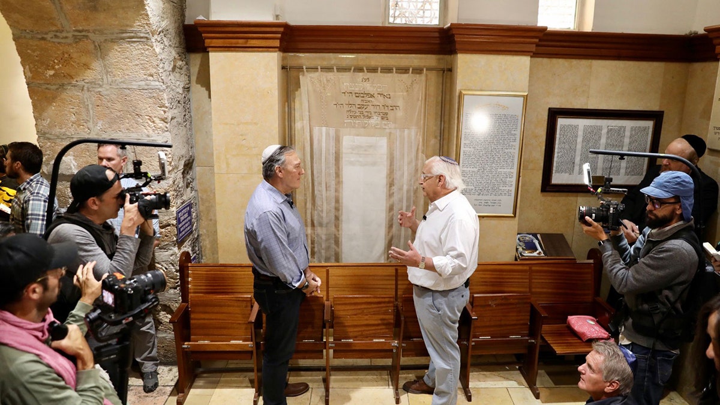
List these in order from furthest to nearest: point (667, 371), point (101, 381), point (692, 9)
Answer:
point (692, 9), point (667, 371), point (101, 381)

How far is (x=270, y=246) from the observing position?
2783 millimetres

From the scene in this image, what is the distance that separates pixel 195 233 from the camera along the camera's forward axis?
13.4 ft

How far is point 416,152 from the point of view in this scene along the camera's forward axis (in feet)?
13.2

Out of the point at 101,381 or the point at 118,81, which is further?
the point at 118,81

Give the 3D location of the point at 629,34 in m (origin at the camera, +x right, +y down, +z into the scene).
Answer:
(2.23, -1.39, 3.88)

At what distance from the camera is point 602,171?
4156 millimetres

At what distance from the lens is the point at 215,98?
3.62m

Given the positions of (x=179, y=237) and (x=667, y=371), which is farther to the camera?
(x=179, y=237)

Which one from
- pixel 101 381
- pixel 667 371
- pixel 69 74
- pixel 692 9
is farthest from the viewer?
pixel 692 9

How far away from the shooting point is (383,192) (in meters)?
4.08

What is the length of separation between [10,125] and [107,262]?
4437mm

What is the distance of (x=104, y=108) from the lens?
339 cm

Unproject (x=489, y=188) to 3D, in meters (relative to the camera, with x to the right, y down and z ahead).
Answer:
(1.07, -0.12, 3.89)

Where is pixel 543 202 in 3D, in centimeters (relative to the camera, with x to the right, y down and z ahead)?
(167, 0, 424)

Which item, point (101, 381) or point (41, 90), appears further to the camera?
point (41, 90)

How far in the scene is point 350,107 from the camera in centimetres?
394

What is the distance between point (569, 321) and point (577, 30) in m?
2.49

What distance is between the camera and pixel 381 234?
13.6 ft

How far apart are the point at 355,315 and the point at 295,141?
158 centimetres

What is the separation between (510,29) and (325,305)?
2.49 metres

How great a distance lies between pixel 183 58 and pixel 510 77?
8.56ft

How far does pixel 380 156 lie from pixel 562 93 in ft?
5.46
